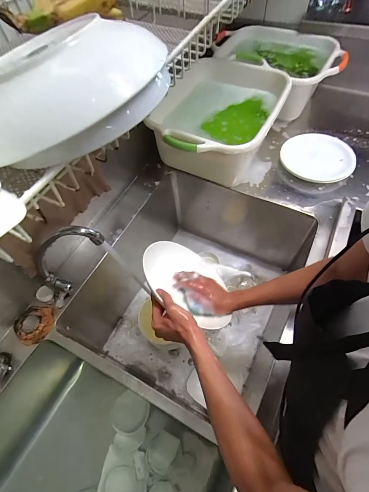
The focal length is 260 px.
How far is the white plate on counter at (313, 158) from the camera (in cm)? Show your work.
Endpoints: (279, 156), (356, 160)
True size ~ 26.1 cm
Size in pixels = sqrt((356 - 279)**2 + (160 - 156)**2) = 77 px
Distance from the camera = focal length * true size / size in pixels = 260 * 26.1 / 77 = 88.1 cm
